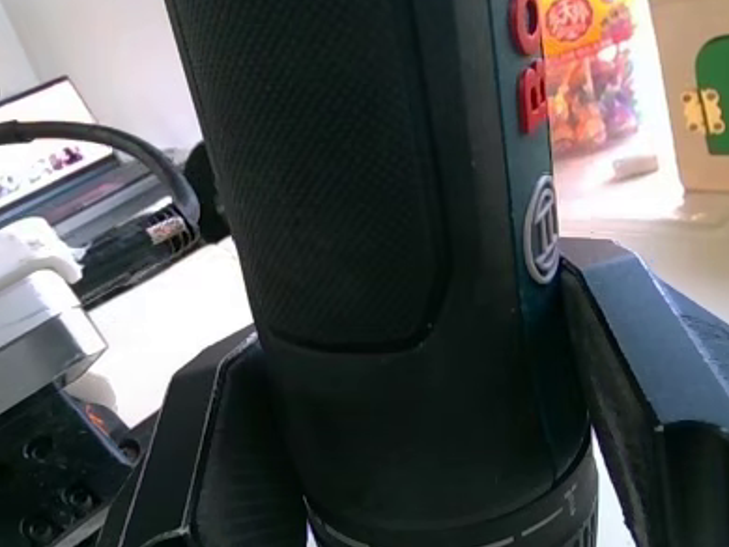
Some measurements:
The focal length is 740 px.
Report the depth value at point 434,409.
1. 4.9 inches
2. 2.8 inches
2
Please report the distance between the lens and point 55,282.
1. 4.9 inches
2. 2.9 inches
1
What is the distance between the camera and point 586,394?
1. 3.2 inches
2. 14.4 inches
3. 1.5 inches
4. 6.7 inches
1
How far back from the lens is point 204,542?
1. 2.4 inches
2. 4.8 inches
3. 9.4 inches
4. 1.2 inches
1
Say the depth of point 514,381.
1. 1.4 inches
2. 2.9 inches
2
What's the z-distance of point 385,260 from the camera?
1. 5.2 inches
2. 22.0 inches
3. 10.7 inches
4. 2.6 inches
4
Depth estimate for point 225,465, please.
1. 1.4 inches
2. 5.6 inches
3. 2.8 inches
3
